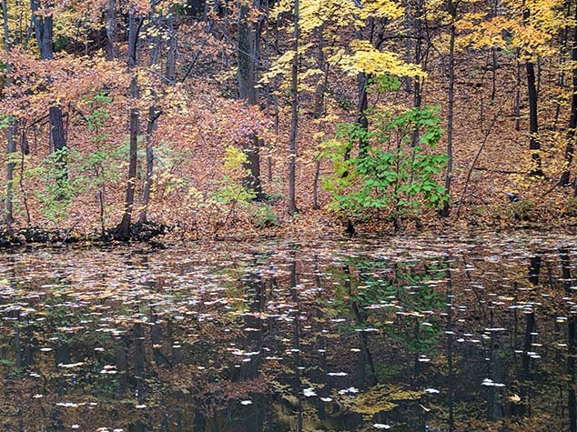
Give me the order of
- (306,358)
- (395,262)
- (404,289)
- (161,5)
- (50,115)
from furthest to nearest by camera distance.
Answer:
(50,115), (161,5), (395,262), (404,289), (306,358)

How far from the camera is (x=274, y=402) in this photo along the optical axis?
213 inches

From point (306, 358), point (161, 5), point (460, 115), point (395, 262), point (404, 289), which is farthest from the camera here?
point (460, 115)

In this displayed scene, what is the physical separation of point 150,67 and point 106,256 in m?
4.90

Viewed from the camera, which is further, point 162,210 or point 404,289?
point 162,210

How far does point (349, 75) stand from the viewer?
80.2ft

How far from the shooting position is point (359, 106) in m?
19.5

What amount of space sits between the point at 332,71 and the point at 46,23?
11220 millimetres

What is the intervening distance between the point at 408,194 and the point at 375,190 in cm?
93

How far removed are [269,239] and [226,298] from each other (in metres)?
7.01

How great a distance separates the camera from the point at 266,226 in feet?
57.2

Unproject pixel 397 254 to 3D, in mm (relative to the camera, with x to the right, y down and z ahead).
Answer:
(2293, 837, 13842)

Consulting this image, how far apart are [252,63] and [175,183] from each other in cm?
436

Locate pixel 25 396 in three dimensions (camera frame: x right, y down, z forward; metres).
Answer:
(-2.46, 1.70, 5.47)

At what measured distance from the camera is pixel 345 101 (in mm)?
21758

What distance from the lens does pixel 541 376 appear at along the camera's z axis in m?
6.12

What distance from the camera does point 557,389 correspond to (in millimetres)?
5818

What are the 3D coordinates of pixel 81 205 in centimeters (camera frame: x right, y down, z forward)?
(-621, -33, 1786)

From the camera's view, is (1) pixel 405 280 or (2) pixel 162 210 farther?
(2) pixel 162 210

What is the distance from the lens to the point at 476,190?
19408 mm

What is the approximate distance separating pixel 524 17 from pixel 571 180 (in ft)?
17.0

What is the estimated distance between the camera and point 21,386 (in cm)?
570

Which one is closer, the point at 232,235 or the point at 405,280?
the point at 405,280
